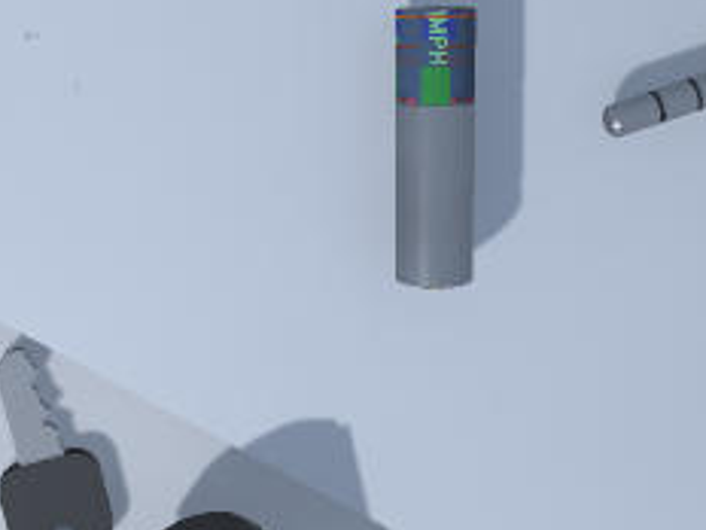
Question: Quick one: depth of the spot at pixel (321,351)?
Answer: 26.5 centimeters

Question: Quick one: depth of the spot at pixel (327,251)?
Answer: 26.1 centimeters

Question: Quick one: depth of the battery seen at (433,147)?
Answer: 24.7 centimeters

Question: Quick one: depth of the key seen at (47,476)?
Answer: 25.7 centimeters

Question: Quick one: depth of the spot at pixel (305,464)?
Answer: 26.9 centimeters

